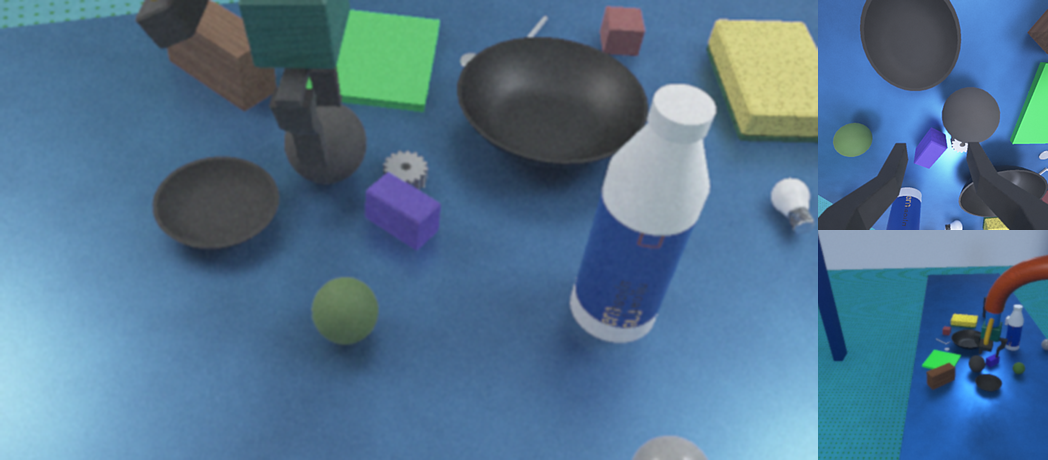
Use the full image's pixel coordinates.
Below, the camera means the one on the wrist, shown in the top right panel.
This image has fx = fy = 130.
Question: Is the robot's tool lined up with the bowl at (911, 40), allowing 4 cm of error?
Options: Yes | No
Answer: No

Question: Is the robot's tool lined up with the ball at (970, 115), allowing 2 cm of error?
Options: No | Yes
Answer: No

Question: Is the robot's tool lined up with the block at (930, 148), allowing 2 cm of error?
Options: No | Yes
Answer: No

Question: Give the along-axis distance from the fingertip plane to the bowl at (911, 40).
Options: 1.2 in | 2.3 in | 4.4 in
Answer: 2.3 in

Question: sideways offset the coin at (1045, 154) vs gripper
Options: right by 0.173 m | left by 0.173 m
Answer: right by 0.173 m

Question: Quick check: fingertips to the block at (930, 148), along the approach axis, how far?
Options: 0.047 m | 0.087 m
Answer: 0.047 m

